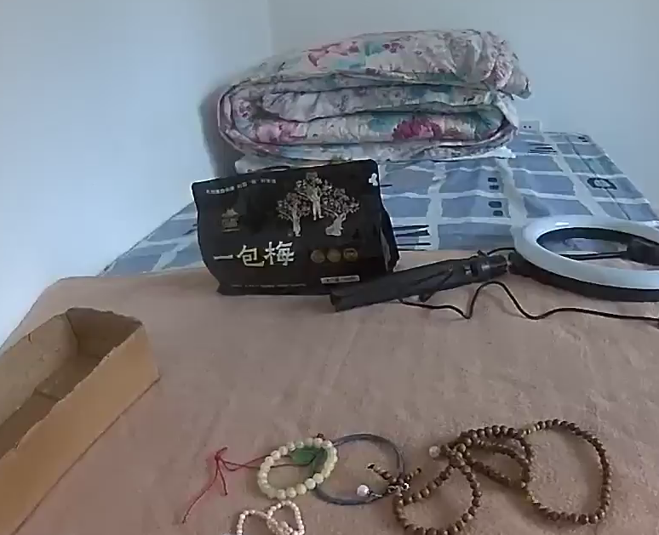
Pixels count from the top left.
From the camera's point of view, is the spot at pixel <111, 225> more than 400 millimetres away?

yes

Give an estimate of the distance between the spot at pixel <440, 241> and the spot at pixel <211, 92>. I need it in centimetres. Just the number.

88.7

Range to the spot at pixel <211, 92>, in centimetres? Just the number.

134.7

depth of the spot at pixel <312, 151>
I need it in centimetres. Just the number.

130.3

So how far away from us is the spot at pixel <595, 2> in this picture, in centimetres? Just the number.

137.3

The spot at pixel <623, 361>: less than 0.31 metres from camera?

no

